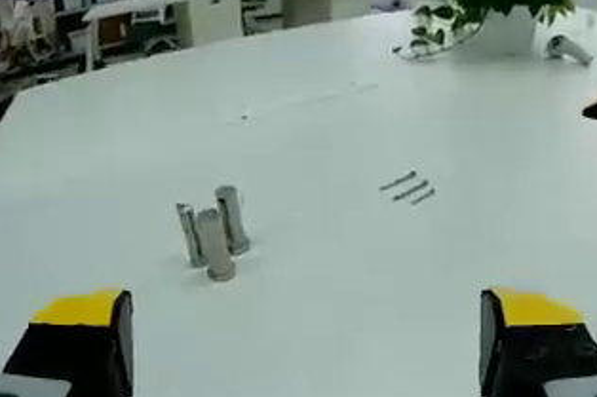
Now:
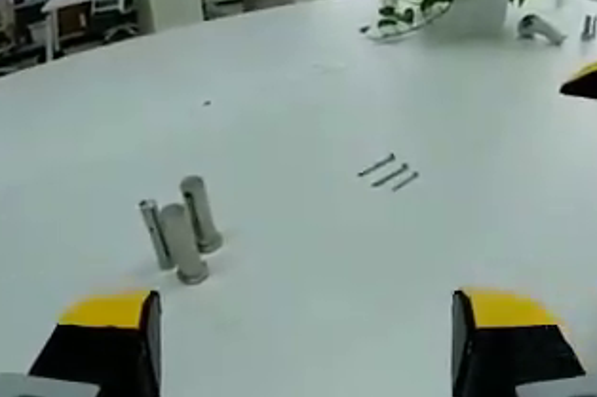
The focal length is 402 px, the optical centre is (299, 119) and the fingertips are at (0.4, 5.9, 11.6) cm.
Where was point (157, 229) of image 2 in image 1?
[192, 230]
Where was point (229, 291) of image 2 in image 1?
[257, 290]
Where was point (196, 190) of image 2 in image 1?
[229, 198]
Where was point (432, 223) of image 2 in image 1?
[448, 235]
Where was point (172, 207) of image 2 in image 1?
[207, 212]
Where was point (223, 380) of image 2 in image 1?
[244, 369]
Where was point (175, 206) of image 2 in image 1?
[211, 210]
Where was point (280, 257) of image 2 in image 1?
[304, 261]
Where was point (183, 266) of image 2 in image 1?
[213, 266]
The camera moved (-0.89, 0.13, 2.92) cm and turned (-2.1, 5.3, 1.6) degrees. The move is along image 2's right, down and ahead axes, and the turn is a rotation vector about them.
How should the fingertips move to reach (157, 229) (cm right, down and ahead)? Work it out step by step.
In image 1: (192, 230)
Lens distortion: too large to triangulate
Depth ~ 28.3 cm
Right of the camera ~ -10.8 cm
Down from the camera ~ 8.3 cm
From the fingertips = (right, down, depth) - fingertips = (-10.8, 8.3, 28.3) - (0.4, 5.9, 11.6) = (-11.2, 2.4, 16.7) cm
Between the fingers? no
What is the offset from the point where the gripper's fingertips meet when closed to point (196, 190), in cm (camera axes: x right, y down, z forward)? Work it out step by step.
In image 1: (229, 198)
Lens distortion: small
Corrected for the turn = (229, 198) rotated by (2.1, -5.3, -1.6) degrees = (193, 187)
Disparity in x = 193 - 196 = -3 px, too small to triangulate
Depth ~ 29.5 cm
Right of the camera ~ -7.8 cm
Down from the camera ~ 5.4 cm
From the fingertips = (right, down, depth) - fingertips = (-7.8, 5.4, 29.5) - (0.4, 5.9, 11.6) = (-8.2, -0.5, 17.9) cm
Between the fingers? no
